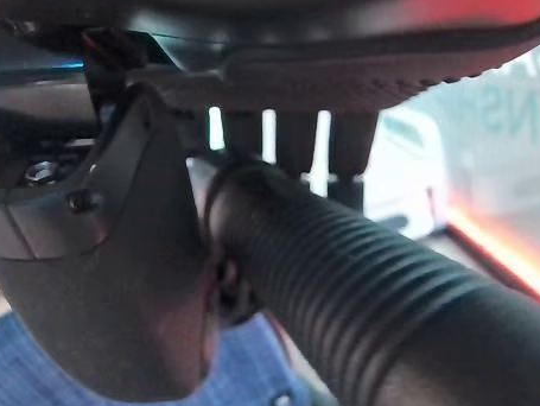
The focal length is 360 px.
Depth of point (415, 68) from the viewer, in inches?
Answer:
2.8 in
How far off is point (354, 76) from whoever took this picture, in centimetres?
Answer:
7.3 cm
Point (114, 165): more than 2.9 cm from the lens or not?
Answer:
yes
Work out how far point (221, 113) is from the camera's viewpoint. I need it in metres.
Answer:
0.112 m
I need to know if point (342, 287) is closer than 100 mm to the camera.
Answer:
yes
